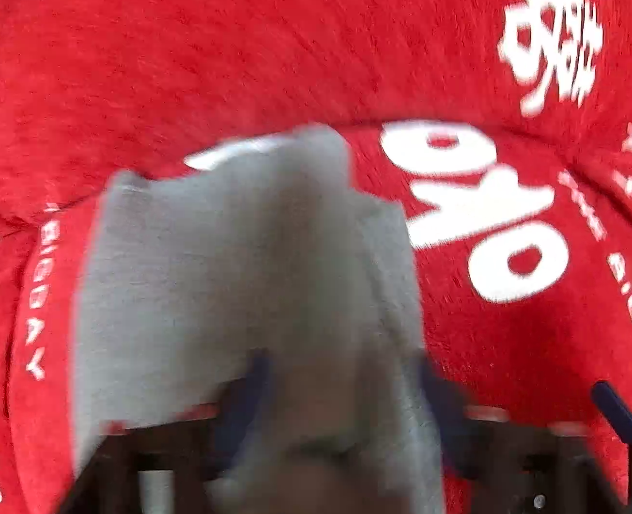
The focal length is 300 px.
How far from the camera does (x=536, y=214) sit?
0.724 feet

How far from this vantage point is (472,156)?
251mm

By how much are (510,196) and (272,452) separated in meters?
0.275

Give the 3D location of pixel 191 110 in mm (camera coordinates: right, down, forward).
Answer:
(-100, -117, 202)

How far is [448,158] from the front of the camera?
24.5 centimetres

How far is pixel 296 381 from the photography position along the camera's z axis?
14.4 centimetres

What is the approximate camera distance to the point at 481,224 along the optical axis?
0.704 ft

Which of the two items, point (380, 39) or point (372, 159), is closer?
point (380, 39)

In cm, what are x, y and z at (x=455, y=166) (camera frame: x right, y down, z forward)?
(12.5, -8.4, 24.2)

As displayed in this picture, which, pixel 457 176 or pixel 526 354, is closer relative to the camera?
pixel 526 354

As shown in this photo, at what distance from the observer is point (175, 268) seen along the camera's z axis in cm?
17.4

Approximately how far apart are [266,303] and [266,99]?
0.157 meters

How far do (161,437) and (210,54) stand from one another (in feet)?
0.707

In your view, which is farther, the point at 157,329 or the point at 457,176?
the point at 457,176

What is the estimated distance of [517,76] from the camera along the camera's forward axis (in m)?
0.187

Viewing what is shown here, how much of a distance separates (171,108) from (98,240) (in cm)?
11.5

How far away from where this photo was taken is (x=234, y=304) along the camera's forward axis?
6.31 inches

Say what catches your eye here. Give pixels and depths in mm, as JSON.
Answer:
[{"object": "red printed sofa cover", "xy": [194, 44], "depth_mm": 153}, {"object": "small grey garment", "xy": [223, 276], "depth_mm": 168}]
